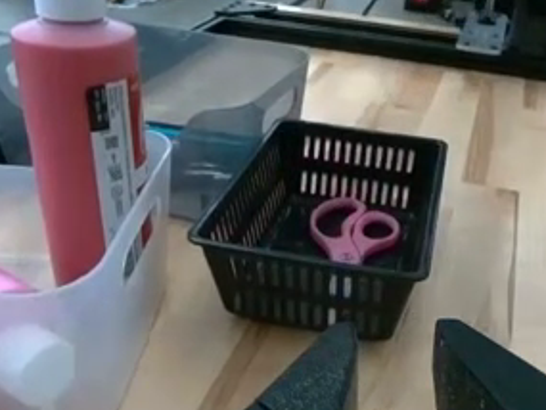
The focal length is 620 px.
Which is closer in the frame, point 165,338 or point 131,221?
point 131,221

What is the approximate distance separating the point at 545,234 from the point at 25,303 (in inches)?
12.59

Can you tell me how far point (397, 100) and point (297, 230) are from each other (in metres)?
0.263

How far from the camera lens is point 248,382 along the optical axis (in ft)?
0.947

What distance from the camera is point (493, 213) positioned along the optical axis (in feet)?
1.380

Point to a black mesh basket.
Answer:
(318, 246)

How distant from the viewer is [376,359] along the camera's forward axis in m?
0.299

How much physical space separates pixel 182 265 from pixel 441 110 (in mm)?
332

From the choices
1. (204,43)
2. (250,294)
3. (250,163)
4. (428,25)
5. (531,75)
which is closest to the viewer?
(250,294)

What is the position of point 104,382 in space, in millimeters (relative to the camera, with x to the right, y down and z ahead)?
(-68, 73, 258)

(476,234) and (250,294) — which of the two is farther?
(476,234)

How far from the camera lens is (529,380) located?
0.077 metres

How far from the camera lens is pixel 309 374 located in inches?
3.21

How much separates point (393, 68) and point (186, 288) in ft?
1.433

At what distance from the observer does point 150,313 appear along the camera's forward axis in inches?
12.32

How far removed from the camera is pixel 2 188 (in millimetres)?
362

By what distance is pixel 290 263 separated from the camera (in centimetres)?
28.4

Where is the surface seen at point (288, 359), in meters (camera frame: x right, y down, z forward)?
(0.008, 0.076, 0.301)
